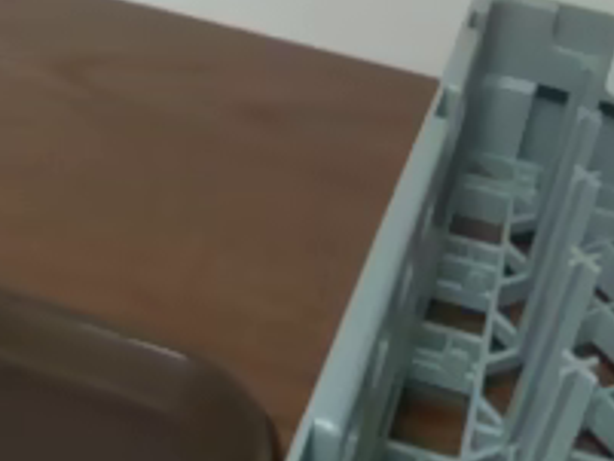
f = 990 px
estimated 3D distance, the point at x=358, y=4 to the point at x=490, y=181: 7.2 in
camera depth of the point at x=132, y=50: 22.6 in
depth difference (the point at x=358, y=4 farther than the point at x=316, y=370): 9.0 in
camera distance the point at x=490, y=181 minus the point at x=395, y=349: 7.1 in
depth reading for the point at x=441, y=395: 14.0 in
